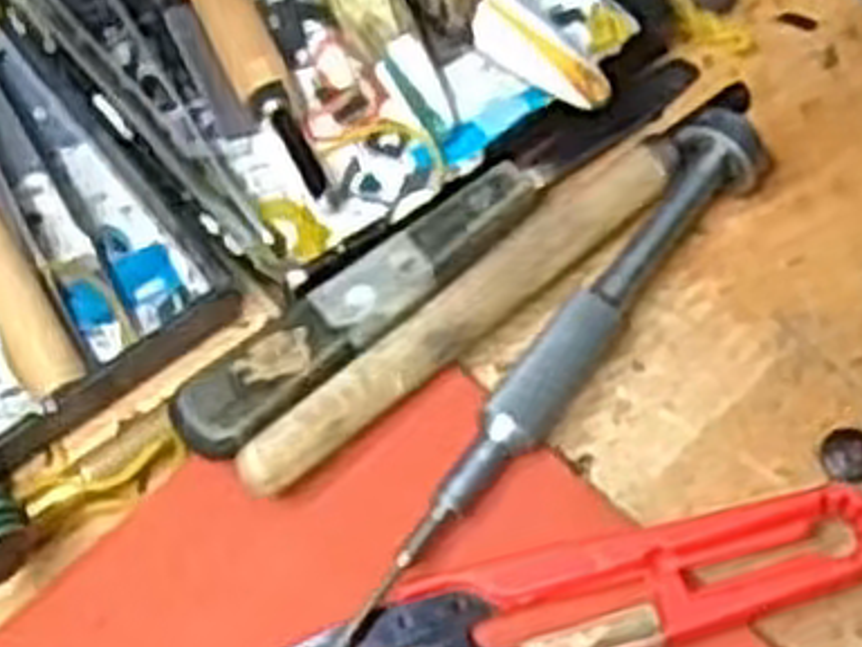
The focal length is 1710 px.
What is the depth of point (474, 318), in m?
0.319
